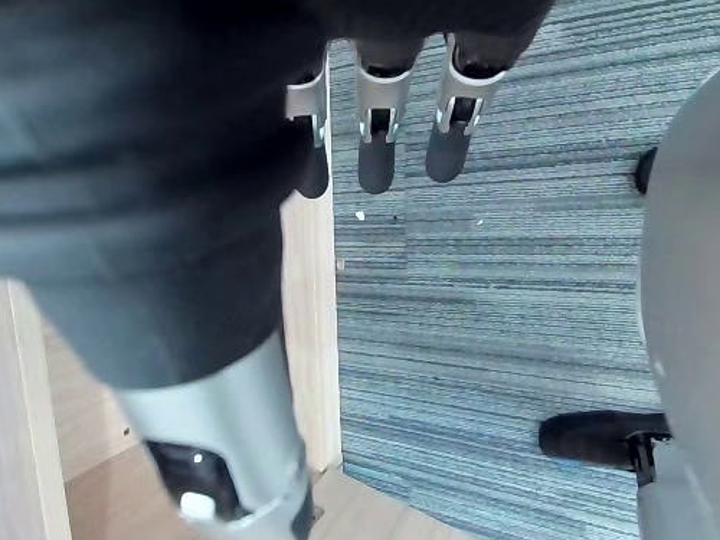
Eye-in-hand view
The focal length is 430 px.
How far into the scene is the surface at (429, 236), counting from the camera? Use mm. around 636 mm
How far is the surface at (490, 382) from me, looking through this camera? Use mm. around 629 mm
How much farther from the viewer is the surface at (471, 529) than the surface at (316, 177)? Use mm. around 502 mm
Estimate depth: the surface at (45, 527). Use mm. around 301 mm
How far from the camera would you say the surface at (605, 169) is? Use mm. around 541 mm
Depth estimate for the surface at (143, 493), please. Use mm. around 581 mm
